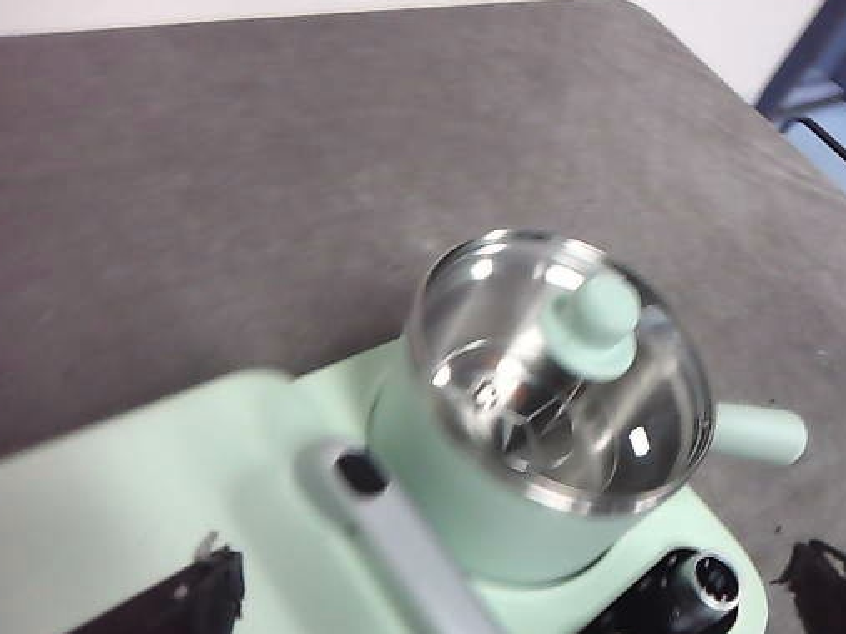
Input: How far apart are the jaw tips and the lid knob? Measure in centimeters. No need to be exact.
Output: 22
